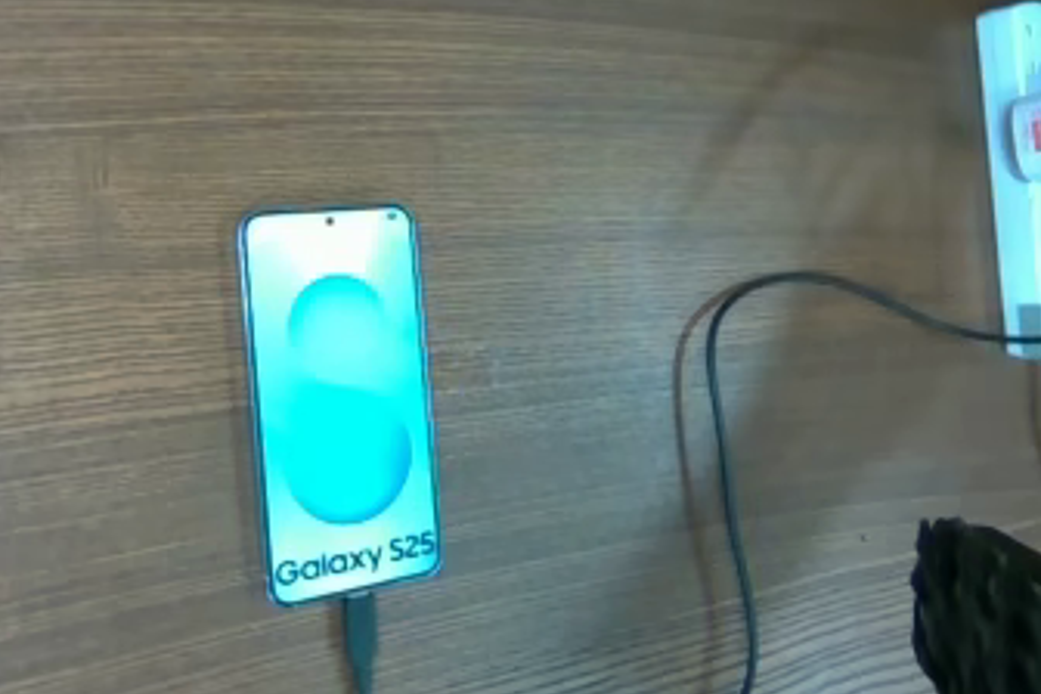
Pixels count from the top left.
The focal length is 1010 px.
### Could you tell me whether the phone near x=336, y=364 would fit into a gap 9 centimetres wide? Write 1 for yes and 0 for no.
1

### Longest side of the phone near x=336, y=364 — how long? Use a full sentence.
The object referred to as the phone near x=336, y=364 is roughly 14.3 centimetres long.

